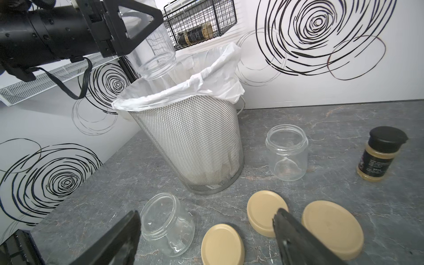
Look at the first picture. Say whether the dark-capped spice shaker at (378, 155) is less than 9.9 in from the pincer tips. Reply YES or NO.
NO
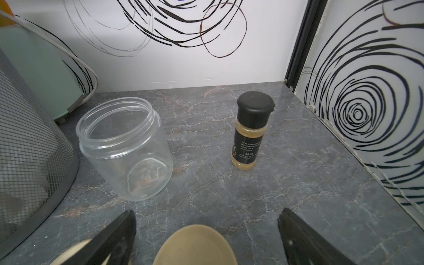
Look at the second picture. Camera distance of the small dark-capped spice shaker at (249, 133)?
7.0 in
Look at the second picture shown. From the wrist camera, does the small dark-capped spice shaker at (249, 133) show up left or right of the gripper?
right
